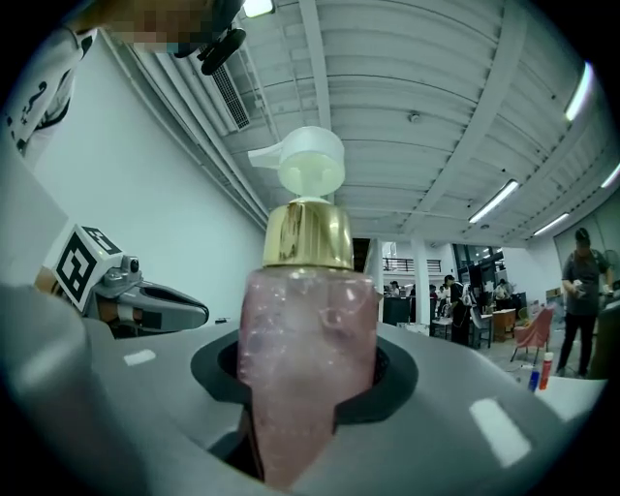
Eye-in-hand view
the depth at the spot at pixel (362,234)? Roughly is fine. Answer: The camera is 3.2 m from the spot at pixel (362,234).
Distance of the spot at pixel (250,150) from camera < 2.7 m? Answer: Yes.
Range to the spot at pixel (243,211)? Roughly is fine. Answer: The depth is 2.7 m.
